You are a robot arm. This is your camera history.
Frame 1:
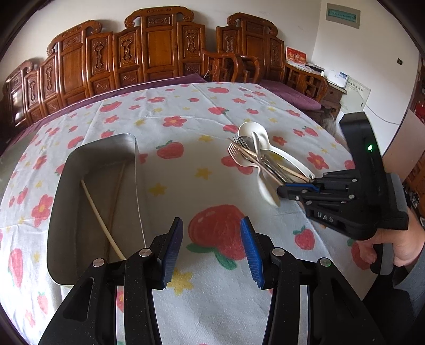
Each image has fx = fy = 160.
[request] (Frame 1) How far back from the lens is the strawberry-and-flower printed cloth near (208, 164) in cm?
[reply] It's about 26.4cm away.
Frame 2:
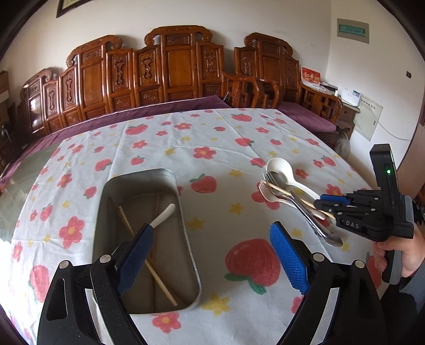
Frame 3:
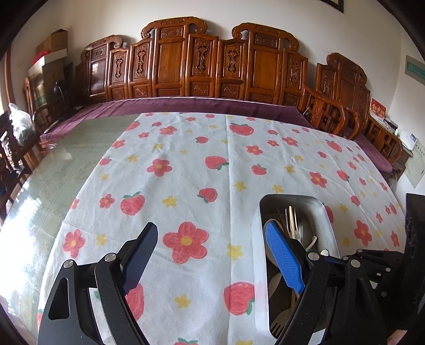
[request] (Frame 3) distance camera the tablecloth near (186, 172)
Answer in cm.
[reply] Maybe 34.1cm.
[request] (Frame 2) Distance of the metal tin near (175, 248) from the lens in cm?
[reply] Roughly 21.5cm.
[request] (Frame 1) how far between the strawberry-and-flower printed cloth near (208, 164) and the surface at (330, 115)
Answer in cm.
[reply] roughly 174.0cm
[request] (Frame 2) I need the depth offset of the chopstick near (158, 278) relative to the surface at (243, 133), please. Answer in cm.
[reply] Depth difference is -31.0cm.
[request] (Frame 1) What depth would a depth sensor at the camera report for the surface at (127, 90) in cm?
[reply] 83.4cm.
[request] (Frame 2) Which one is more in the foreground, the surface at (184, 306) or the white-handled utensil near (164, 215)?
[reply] The nearer one is the surface at (184, 306).
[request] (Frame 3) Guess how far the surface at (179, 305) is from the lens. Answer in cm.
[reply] 16.5cm from the camera.
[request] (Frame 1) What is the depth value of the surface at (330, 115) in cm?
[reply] The surface at (330, 115) sits about 128.6cm away.
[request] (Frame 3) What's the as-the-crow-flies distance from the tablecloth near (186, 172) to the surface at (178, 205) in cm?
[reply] The distance is about 8.5cm.
